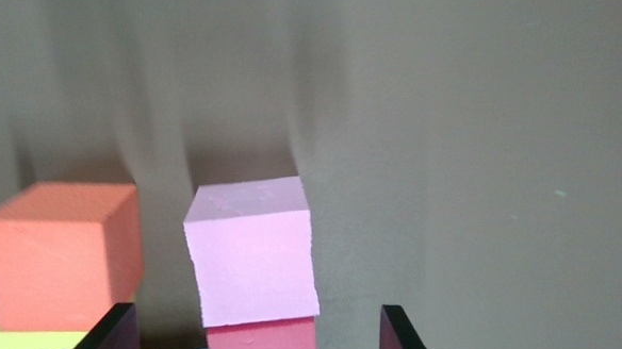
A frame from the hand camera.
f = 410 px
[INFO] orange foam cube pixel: (60,252)
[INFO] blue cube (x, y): Not in this picture
